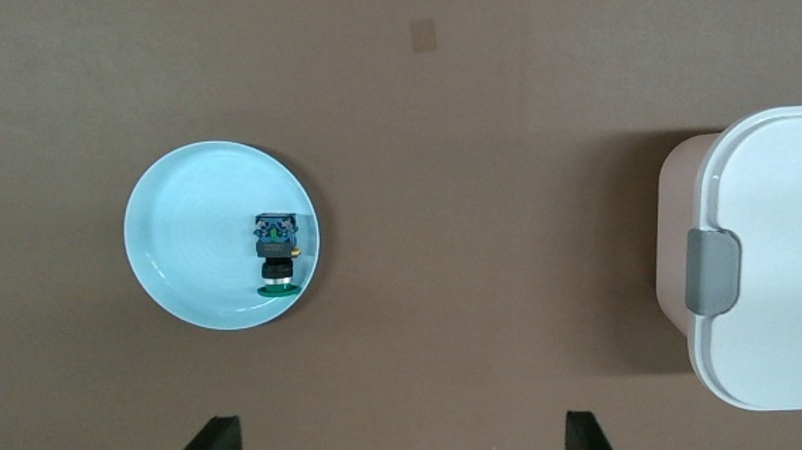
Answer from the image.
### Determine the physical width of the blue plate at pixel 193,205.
18.1cm

